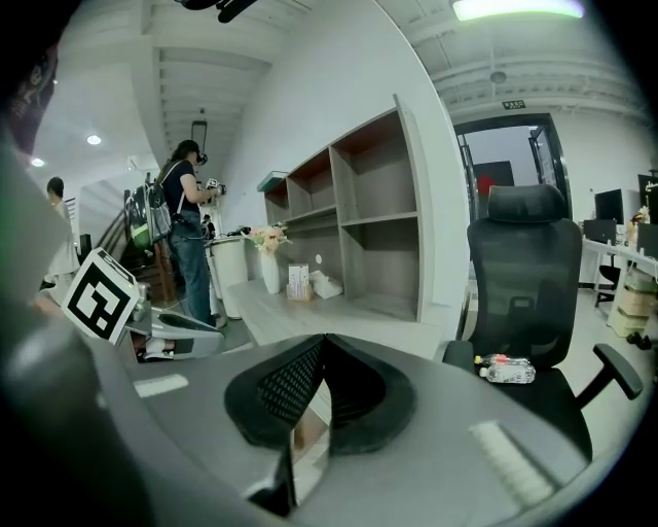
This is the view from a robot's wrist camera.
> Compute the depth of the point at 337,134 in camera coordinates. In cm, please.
About 55.2 cm
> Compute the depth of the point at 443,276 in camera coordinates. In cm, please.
About 39.4 cm
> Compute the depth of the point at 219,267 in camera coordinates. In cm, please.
About 118.5 cm
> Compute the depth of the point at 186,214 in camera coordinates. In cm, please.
About 81.0 cm
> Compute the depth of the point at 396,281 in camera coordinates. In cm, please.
About 51.2 cm
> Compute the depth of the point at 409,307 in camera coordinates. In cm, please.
About 42.8 cm
